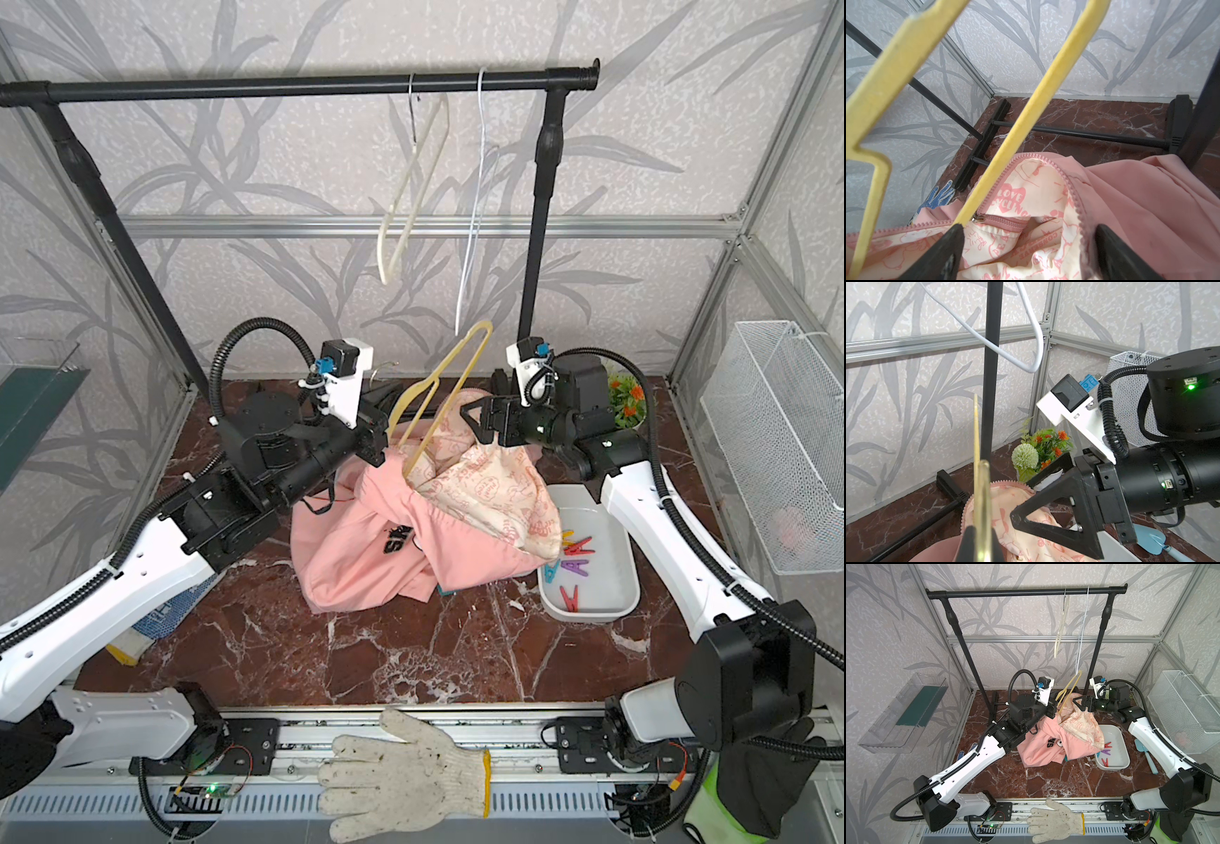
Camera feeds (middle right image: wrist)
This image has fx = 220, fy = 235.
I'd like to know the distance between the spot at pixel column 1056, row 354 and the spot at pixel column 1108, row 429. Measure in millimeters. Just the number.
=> 610
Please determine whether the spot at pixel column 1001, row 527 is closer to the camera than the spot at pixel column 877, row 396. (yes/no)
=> Yes.
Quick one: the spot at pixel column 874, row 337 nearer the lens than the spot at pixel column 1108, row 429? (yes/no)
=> No.
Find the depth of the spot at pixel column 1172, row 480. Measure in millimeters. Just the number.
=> 224
